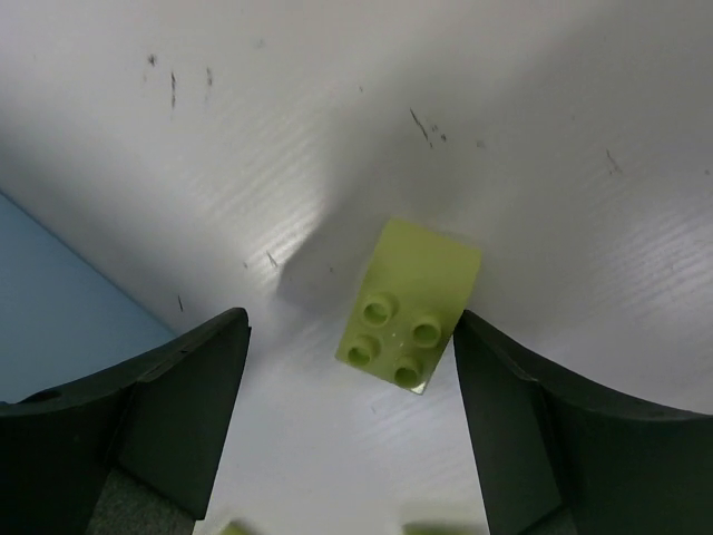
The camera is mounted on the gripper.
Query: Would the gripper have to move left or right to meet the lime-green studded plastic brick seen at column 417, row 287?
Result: right
